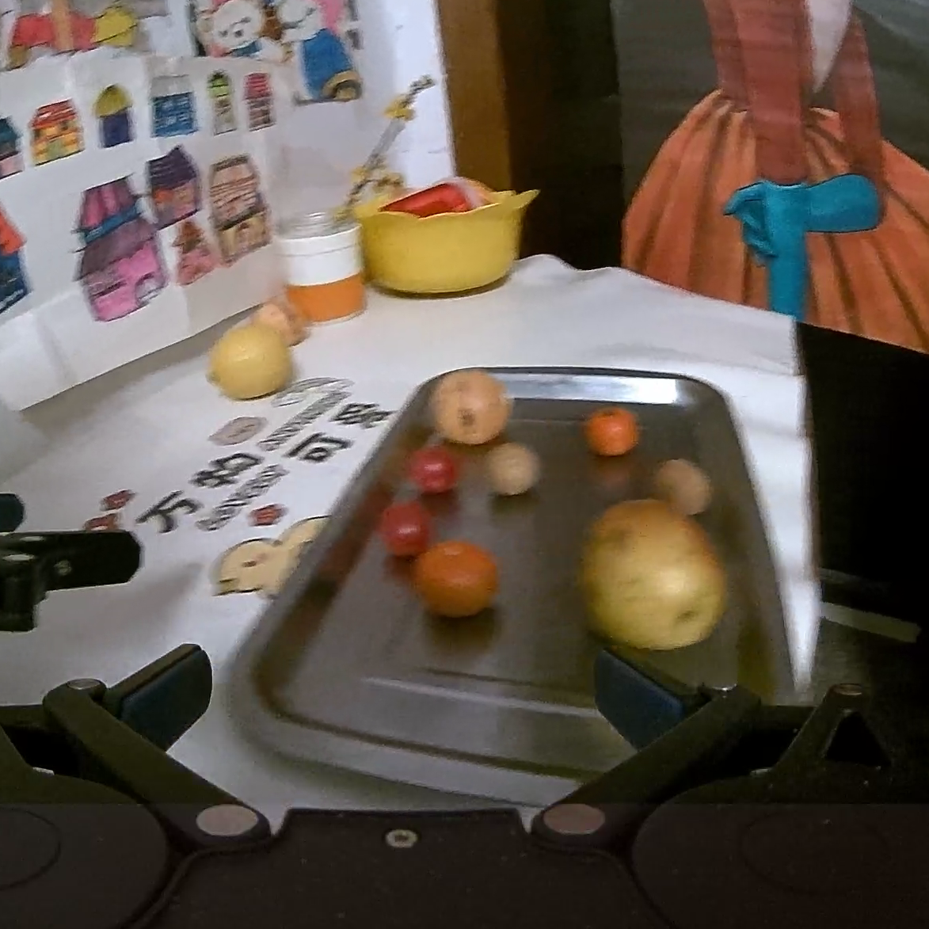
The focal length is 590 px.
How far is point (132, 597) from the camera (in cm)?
26.3
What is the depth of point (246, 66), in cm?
43.5
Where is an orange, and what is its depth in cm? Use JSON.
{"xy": [457, 577], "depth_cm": 22.3}
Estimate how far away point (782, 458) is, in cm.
30.0
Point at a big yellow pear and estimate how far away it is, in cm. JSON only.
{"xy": [652, 575], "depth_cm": 17.5}
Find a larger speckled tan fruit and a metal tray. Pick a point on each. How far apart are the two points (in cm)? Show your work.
Larger speckled tan fruit: pixel (470, 408), depth: about 32.6 cm
Metal tray: pixel (474, 721), depth: about 19.2 cm
Difference across the image: about 12.9 cm
Depth difference = 32.6 - 19.2 = 13.4 cm
Straight-line distance = sqrt(difference across the image^2 + depth difference^2) = sqrt(12.9^2 + 13.4^2) = 18.6 cm
